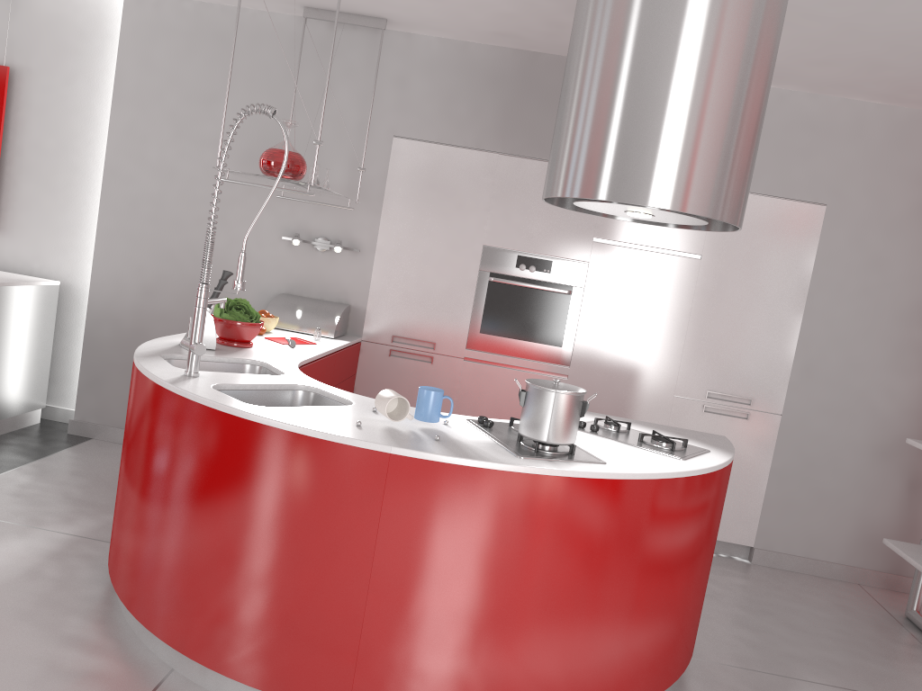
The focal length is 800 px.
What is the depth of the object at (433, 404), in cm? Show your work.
Endpoints: (415, 404), (453, 404)
Real span ≈ 11.7 cm
Span in the image = 453 − 415 = 38 px
Distance = focal length × real span / span in the image = 800 × 11.7 / 38 = 246.3 cm
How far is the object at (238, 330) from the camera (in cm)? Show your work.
Endpoints: (214, 321), (262, 326)
Real span ≈ 21.4 cm
Span in the image = √((262 − 214)² + (326 − 321)²) = 48 px
Distance = focal length × real span / span in the image = 800 × 21.4 / 48 = 356.7 cm
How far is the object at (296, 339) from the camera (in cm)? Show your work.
Endpoints: (264, 338), (316, 344)
Real span ≈ 25.6 cm
Span in the image = √((316 − 264)² + (344 − 338)²) = 52 px
Distance = focal length × real span / span in the image = 800 × 25.6 / 52 = 393.8 cm
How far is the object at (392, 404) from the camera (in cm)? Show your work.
Endpoints: (375, 397), (408, 413)
Real span ≈ 11.2 cm
Span in the image = √((408 − 375)² + (413 − 397)²) = 37 px
Distance = focal length × real span / span in the image = 800 × 11.2 / 37 = 242.2 cm
